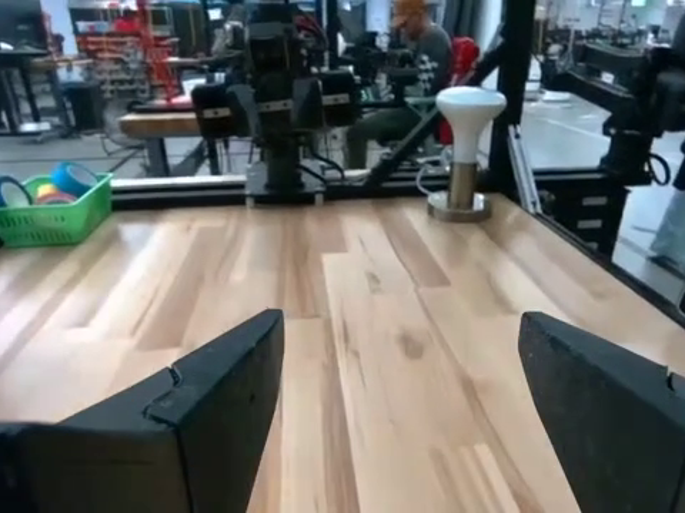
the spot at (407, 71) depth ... 219.1 centimetres.
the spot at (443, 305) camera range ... 45.0 centimetres.
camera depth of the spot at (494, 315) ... 43.1 centimetres.
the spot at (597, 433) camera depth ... 7.6 centimetres.
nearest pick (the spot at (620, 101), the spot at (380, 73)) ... The spot at (620, 101).
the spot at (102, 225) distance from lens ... 67.3 centimetres.
